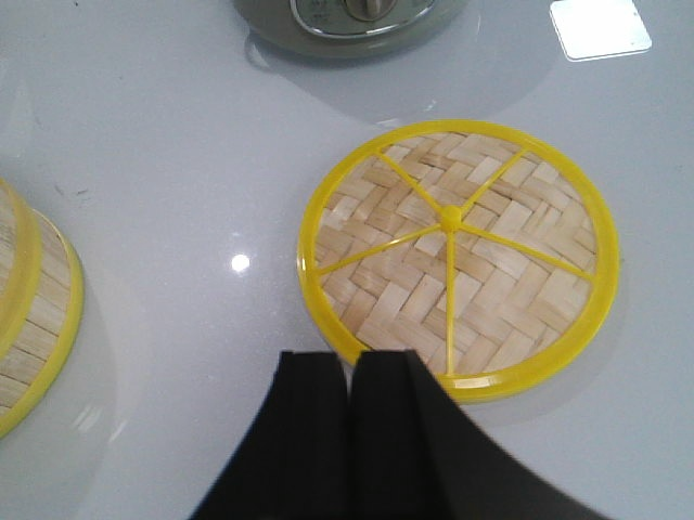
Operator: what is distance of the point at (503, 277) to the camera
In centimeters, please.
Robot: The depth is 34.4 centimeters.
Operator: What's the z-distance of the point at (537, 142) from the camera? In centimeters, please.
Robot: Estimated at 40.7 centimeters.
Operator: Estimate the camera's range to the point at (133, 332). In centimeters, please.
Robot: Its depth is about 39.4 centimeters.
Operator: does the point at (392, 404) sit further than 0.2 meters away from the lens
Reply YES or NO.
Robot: NO.
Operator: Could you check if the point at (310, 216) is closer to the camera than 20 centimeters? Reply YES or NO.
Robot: NO.
